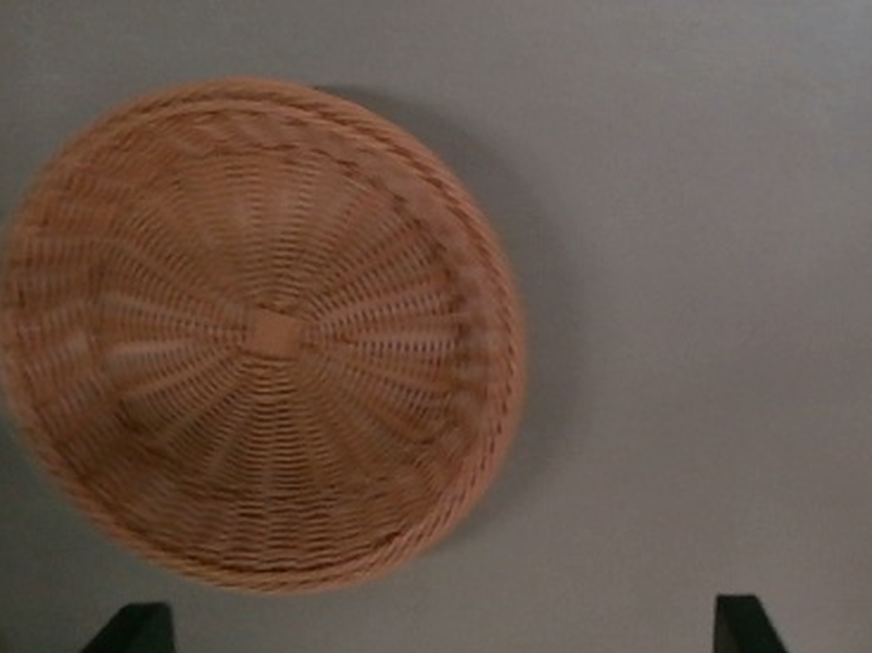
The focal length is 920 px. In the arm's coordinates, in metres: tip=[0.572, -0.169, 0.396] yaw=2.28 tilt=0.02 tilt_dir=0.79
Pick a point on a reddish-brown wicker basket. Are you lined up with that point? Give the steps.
Reddish-brown wicker basket: pixel (257, 333)
Where the gripper would land: (546, 263)
Offset right in the picture ≈ -0.174 m
Offset up in the picture ≈ -0.039 m
Picture right, in the arm's axes = (cos(yaw), sin(yaw)) = (cos(2.28), sin(2.28)) = (-0.651, 0.759)
Picture up, in the arm's axes = (-sin(yaw), cos(yaw)) = (-0.759, -0.651)
Move = offset right × picture right + offset up × picture up = -0.174 × (-0.651, 0.759) + (-0.039) × (-0.759, -0.651) = (0.143, -0.107) m
Target = tip + move = (0.572, -0.169) + (0.143, -0.107) = (0.715, -0.276) m
Distance to move = √(0.143² + (-0.107)²) = 0.179 m
Lined up (within 0.02 m)? 0.179 ≥ 0.02, so no
